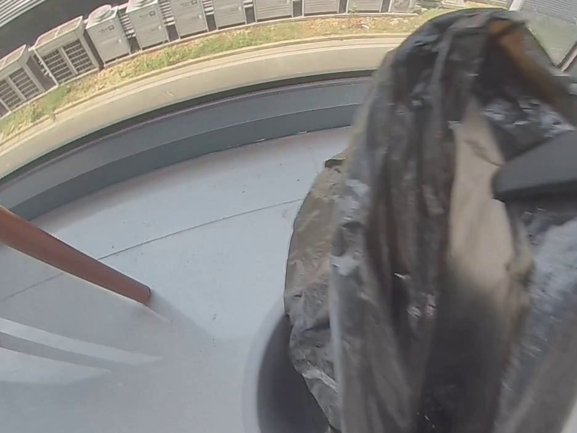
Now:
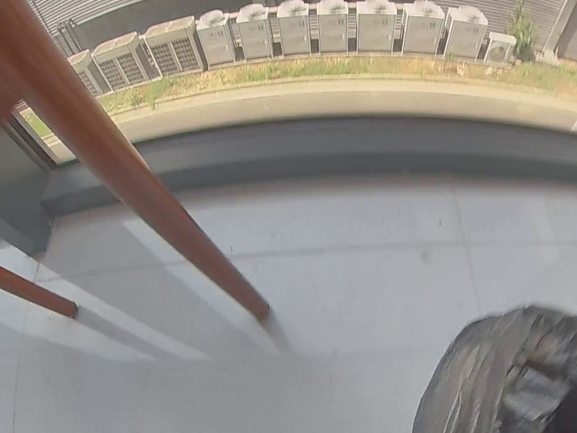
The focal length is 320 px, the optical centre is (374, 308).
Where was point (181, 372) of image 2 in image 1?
[92, 369]
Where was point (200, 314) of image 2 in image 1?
[99, 313]
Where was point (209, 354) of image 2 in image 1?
[112, 347]
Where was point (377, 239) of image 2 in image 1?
[243, 208]
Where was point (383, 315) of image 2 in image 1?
[256, 277]
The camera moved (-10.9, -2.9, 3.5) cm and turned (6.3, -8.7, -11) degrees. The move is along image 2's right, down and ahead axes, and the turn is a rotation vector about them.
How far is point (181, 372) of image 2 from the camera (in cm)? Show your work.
Same point in image 1: (92, 369)
Lens distortion: too large to triangulate
Depth ≈ 40.2 cm
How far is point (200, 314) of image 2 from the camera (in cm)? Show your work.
Same point in image 1: (99, 313)
Lens distortion: too large to triangulate
Depth ≈ 43.0 cm
